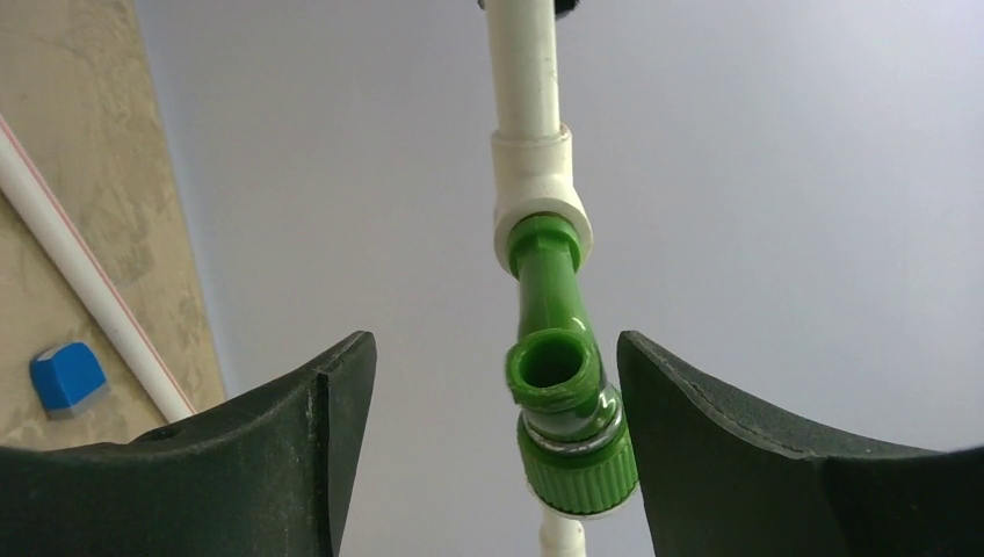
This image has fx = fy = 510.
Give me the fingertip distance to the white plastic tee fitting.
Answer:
around 2.6 inches
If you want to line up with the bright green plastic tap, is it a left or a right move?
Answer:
right
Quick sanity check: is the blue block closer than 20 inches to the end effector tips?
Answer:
yes
